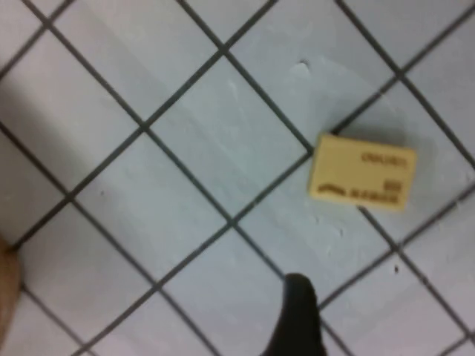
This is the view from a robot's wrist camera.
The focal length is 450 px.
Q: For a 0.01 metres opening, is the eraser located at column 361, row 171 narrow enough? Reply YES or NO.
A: NO
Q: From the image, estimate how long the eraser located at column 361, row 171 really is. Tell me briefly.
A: It comes to about 0.04 metres.
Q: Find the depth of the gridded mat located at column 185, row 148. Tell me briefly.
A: 0.18 metres or so.
